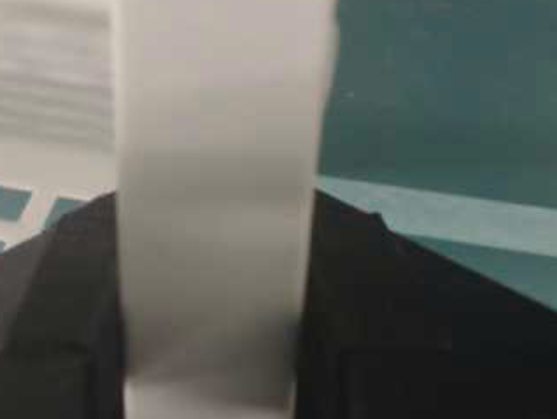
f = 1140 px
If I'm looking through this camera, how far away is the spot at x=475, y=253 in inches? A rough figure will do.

Around 10 inches.

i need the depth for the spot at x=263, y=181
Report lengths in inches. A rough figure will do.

That's 5 inches.

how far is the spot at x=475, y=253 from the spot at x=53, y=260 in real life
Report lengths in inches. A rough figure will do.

Just about 5 inches.

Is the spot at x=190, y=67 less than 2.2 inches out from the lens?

No.

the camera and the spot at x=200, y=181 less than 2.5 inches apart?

No.

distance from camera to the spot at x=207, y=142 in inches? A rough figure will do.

The depth is 4 inches.

